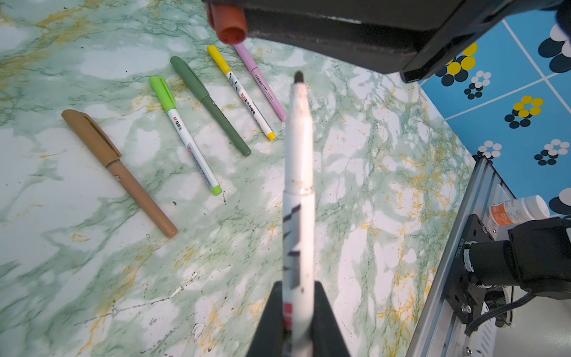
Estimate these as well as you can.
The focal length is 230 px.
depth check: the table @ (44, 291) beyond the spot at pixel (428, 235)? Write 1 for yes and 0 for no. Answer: 0
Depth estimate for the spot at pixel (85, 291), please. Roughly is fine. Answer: Approximately 19 centimeters
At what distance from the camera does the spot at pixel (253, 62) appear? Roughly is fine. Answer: Approximately 32 centimeters
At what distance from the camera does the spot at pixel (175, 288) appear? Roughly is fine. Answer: Approximately 21 centimeters
